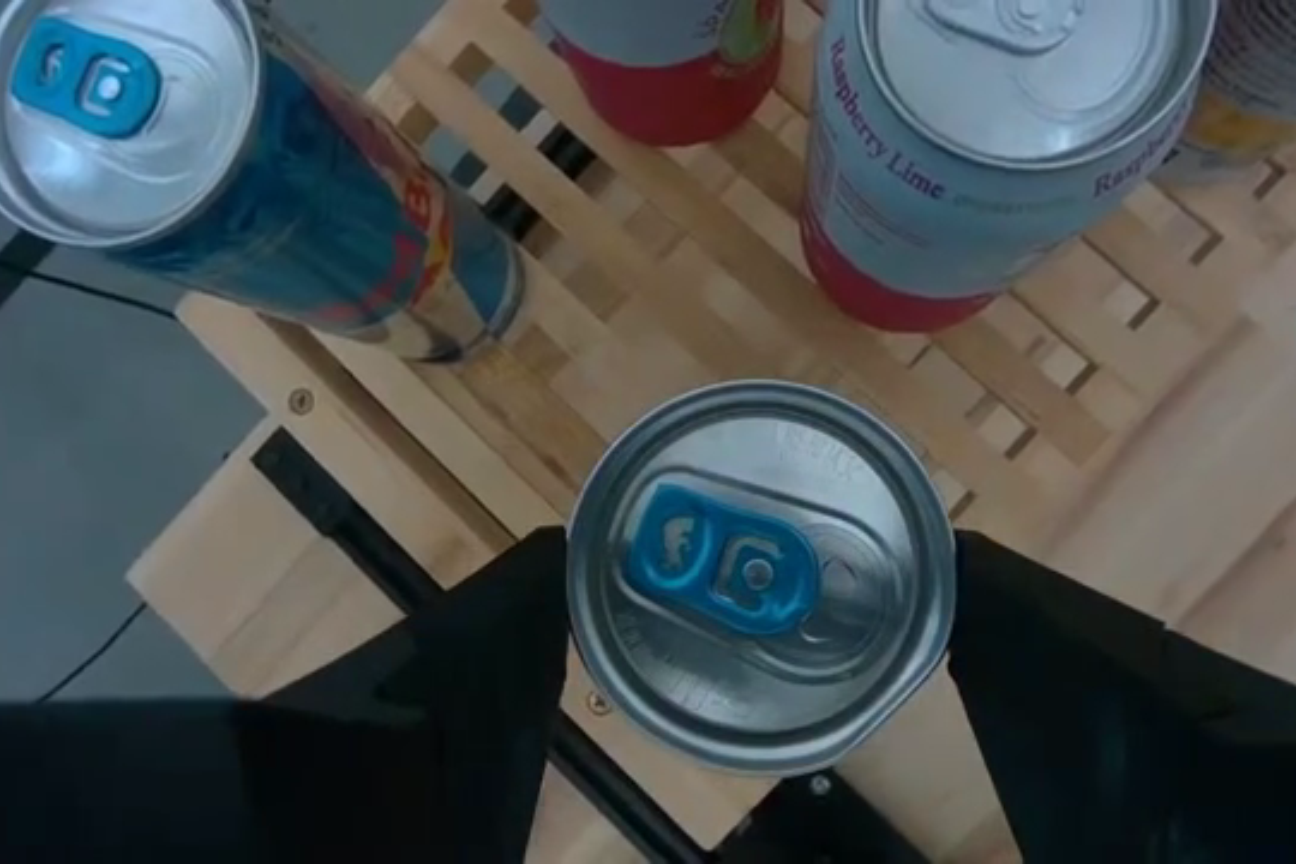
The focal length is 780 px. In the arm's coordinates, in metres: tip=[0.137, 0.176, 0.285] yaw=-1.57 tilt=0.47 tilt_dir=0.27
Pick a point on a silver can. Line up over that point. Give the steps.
Silver can: pixel (757, 577)
Where the gripper would land: (775, 575)
Error right in the image ≈ -0.002 m
Error up in the image ≈ 0.000 m
Image right, in the arm's axes = (cos(yaw), sin(yaw)) = (cos(-1.57), sin(-1.57)) = (0.001, -1.000)
Image up, in the arm's axes = (-sin(yaw), cos(yaw)) = (1.000, 0.001)
Move = error right × image right + error up × image up = -0.002 × (0.001, -1.000) + 0.000 × (1.000, 0.001) = (0.000, 0.002) m
New position = tip + move = (0.137, 0.176) + (0.000, 0.002) = (0.137, 0.178) m
Length of the move = √(0.000² + 0.002²) = 0.002 m
Lined up to begin with (within 0.02 m)? 0.002 < 0.02, so yes
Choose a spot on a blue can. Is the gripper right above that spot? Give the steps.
Blue can: pixel (217, 166)
Where the gripper would land: (775, 575)
Error right in the image ≈ -0.086 m
Error up in the image ≈ 0.063 m
Image right, in the arm's axes = (cos(yaw), sin(yaw)) = (cos(-1.57), sin(-1.57)) = (0.001, -1.000)
Image up, in the arm's axes = (-sin(yaw), cos(yaw)) = (1.000, 0.001)
Move = error right × image right + error up × image up = -0.086 × (0.001, -1.000) + 0.063 × (1.000, 0.001) = (0.063, 0.086) m
New position = tip + move = (0.137, 0.176) + (0.063, 0.086) = (0.200, 0.262) m
Length of the move = √(0.063² + 0.086²) = 0.107 m
Lined up (within 0.02 m)? 0.107 ≥ 0.02, so no
